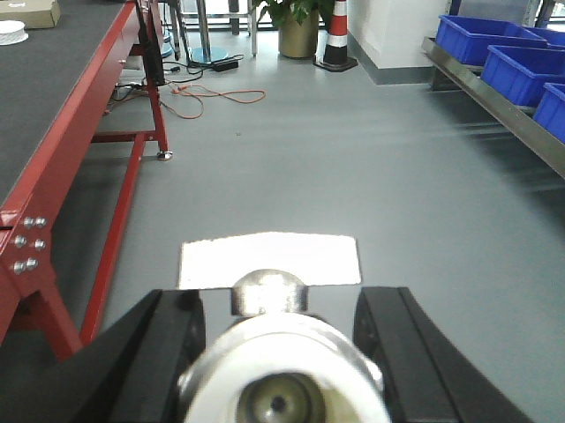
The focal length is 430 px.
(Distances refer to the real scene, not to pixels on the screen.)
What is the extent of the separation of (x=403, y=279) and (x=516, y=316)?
37.5 cm

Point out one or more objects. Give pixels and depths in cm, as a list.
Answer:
- valve (282,361): 8.7 cm

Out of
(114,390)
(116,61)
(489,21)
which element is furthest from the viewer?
(489,21)

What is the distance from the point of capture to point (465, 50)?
2.223m

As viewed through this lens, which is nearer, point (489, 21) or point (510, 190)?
point (510, 190)

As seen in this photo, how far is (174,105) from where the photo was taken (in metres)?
2.553

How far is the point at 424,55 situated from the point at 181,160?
1682mm

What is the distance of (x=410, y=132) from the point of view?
7.767 feet

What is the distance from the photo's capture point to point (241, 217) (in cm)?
181.0

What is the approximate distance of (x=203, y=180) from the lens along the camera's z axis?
2000 mm

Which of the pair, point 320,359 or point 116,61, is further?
point 116,61

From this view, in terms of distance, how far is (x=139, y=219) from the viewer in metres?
1.787

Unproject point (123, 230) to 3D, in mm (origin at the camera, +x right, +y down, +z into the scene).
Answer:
(-530, 140, 1565)

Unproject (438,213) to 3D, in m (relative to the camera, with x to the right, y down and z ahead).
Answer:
(0.714, 0.095, 1.862)

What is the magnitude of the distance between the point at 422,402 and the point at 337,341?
20 mm

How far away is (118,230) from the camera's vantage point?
1.530 m

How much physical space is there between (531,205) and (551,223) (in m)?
0.116

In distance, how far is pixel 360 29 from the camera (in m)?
3.012
